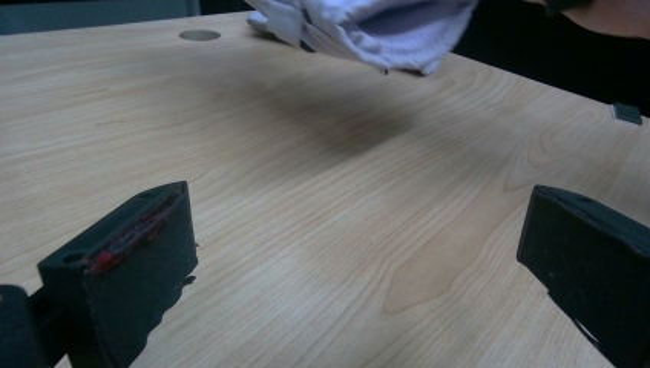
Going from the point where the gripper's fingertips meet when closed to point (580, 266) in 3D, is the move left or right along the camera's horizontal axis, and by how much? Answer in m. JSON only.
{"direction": "right", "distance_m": 0.045}

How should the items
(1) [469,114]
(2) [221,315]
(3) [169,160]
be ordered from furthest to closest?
(1) [469,114], (3) [169,160], (2) [221,315]

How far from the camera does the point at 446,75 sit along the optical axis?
37.8 centimetres

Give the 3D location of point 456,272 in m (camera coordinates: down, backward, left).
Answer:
(0.043, -0.162, -0.064)

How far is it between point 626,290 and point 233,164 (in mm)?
192

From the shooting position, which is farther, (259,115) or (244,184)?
(259,115)

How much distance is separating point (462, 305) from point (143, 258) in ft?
0.435

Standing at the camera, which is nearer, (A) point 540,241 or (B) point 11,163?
(A) point 540,241

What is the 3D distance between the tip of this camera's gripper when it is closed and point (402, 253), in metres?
0.068

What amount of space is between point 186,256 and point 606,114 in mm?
407

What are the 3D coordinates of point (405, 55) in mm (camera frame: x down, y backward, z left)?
(-69, -178, -43)

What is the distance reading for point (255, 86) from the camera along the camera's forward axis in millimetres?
309

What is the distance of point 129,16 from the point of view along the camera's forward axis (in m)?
1.409

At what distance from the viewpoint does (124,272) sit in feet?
0.199

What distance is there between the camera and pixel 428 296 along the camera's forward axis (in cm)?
14.9

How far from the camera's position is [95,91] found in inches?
10.82

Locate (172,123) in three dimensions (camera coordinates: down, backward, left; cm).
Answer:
(-4.5, -24.6, 11.3)

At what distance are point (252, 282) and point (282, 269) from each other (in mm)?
15

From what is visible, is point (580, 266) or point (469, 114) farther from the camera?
point (469, 114)

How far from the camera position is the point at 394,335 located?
5.26 inches

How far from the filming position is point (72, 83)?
0.283 m

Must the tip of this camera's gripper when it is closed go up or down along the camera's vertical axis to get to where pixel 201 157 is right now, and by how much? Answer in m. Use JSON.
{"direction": "up", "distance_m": 0.025}

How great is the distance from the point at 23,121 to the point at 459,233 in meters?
0.295

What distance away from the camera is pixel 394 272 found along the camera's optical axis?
158 mm

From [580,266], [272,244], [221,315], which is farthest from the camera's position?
[272,244]

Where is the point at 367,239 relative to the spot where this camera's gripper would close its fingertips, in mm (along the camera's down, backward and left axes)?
(21, -60, -12)

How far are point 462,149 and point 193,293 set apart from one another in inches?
8.24
